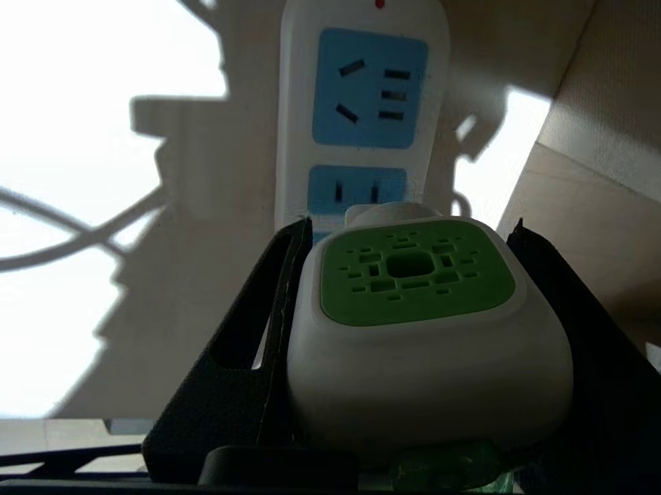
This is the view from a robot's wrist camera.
Is it the spot at pixel (211,323) or the spot at pixel (545,184) that's closer to the camera?
Answer:
the spot at pixel (211,323)
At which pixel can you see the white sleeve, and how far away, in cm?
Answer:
white sleeve not found
How long would a straight line from the power strip at (359,104) to the spot at pixel (536,436) be?
Answer:
10.8 centimetres
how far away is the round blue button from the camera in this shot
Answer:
not found
Judging from the image, how far is the spot at pixel (559,350) from the spot at pixel (16,218)?
Answer:
17.8 centimetres
